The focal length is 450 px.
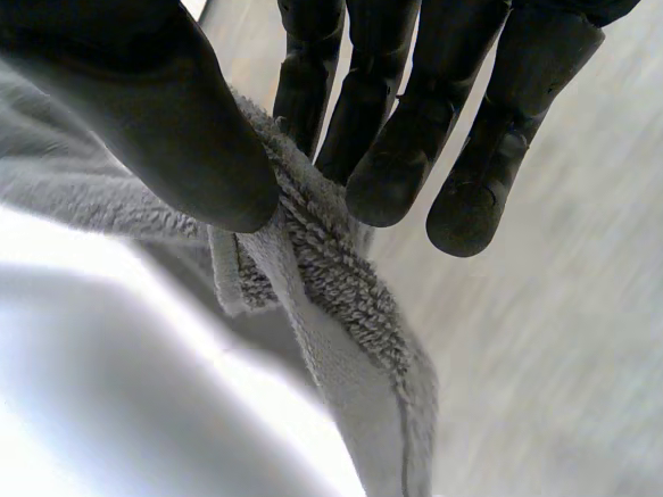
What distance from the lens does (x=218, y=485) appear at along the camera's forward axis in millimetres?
475

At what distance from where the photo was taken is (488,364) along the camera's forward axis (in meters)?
0.555

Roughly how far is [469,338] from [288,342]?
0.281 metres

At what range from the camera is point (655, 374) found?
472 mm

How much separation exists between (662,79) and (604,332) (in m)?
0.287

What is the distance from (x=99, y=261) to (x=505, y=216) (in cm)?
66.4

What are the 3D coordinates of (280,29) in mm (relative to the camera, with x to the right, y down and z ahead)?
(-92, -393, 800)

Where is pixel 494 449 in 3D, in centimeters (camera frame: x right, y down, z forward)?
(19.6, 24.3, 54.0)

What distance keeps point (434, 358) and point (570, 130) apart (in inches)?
12.85

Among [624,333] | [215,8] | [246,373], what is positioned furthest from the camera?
[215,8]

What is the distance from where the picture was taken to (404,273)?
0.625 meters

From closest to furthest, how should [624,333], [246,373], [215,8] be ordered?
[624,333] → [246,373] → [215,8]

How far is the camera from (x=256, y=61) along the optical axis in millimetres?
819

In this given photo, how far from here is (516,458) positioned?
52.6 centimetres

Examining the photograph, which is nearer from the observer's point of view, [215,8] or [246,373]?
[246,373]

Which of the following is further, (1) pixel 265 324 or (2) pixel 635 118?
(1) pixel 265 324

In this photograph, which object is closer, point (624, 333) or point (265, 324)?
point (624, 333)

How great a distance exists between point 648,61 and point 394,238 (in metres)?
0.355

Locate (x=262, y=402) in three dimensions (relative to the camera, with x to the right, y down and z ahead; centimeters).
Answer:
(-9.7, 21.5, 62.0)

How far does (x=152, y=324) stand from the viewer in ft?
2.211

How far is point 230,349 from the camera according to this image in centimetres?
70.8

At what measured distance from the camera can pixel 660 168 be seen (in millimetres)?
492

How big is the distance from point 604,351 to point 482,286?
0.486 feet
